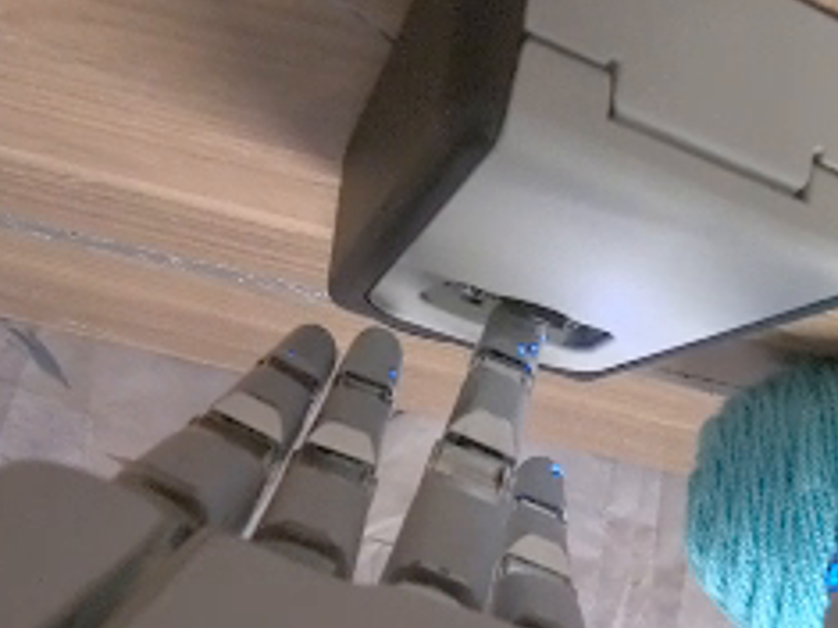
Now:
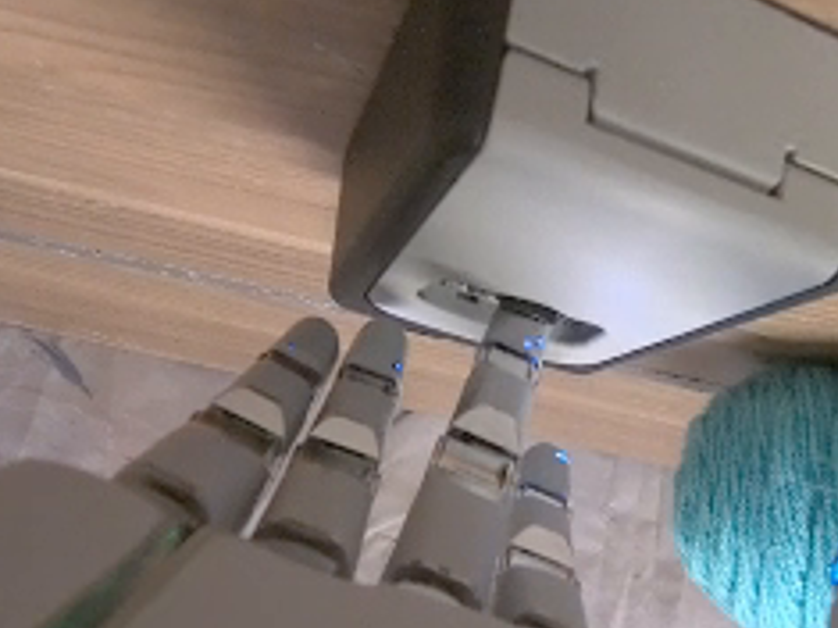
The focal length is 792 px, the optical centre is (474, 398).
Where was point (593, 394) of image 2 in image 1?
[597, 395]
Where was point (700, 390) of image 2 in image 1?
[712, 391]
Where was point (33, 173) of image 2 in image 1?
[0, 142]
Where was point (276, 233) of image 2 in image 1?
[265, 214]
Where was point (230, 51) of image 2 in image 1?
out of view
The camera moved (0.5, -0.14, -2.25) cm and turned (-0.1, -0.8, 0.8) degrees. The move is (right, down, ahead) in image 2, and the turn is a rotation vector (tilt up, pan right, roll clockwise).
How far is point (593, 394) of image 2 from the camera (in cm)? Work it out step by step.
Match in image 1: (597, 395)
Lens distortion: small
Corrected for the turn = (597, 395) rotated by (0.1, 0.8, -0.8) degrees = (608, 392)
Shift in x = 608 - 593 = 15 px
Pixels from centre = 608 - 474 = 134 px
Depth = (focal length · move right - pixels from centre · move ahead) / shift = (792 · 0.5 - 134 · (-2.25)) / 15 = (396 - (-301.5)) / 15 = 697.5 / 15 = 46.5 cm
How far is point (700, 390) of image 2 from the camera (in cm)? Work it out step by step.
Match in image 1: (712, 391)
Lens distortion: small
Corrected for the turn = (712, 391) rotated by (0.1, 0.8, -0.8) degrees = (724, 386)
Shift in x = 724 - 700 = 24 px
Pixels from centre = 724 - 474 = 250 px
Depth = (focal length · move right - pixels from centre · move ahead) / shift = (792 · 0.5 - 250 · (-2.25)) / 24 = (396 - (-562.5)) / 24 = 958.5 / 24 = 39.9 cm
